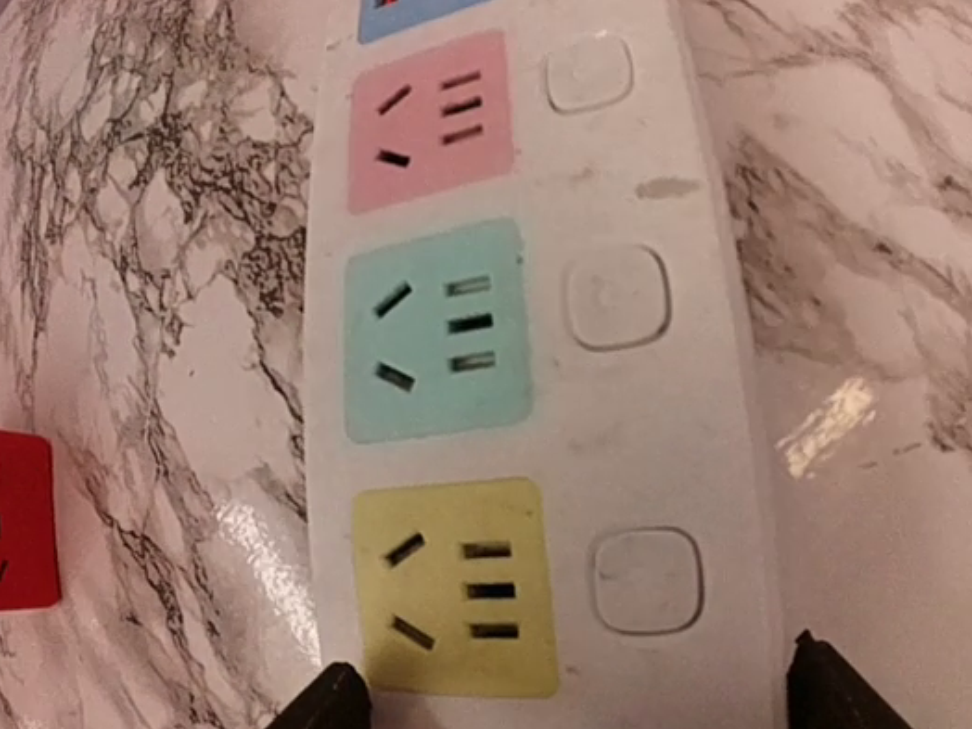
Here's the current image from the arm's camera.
Looking at a transparency of this image from the side where it reads correctly, is the red plug cube at (19, 546) to the left or right? Answer: left
Suppose the picture is reflected across a vertical line. Would the red plug cube at (19, 546) then sit to the right or left of the white power strip at (538, 507)? Answer: right
Does the white power strip at (538, 507) fail to be nearer the lens than the red plug cube at (19, 546)? Answer: no
